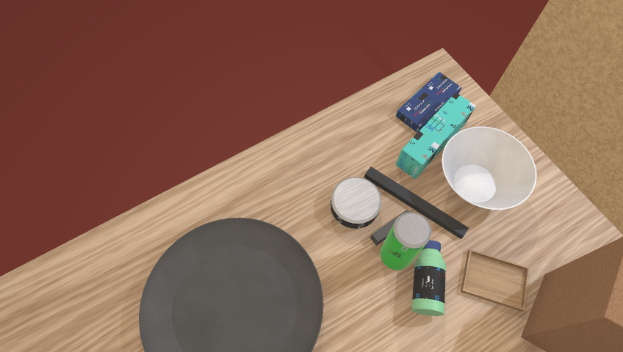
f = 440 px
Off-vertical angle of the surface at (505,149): 29 deg
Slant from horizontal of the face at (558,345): 90 deg
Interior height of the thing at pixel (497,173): 0.07 meters
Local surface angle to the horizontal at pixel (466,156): 59 deg
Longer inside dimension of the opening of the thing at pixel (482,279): 0.09 meters
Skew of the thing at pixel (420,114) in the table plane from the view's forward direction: 44 deg
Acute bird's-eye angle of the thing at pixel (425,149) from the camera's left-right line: 48 deg
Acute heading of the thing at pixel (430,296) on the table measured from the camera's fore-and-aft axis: 9 deg
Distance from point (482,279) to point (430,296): 0.12 meters
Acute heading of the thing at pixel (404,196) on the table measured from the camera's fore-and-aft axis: 55 deg
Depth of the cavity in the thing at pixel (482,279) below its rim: 0.01 meters
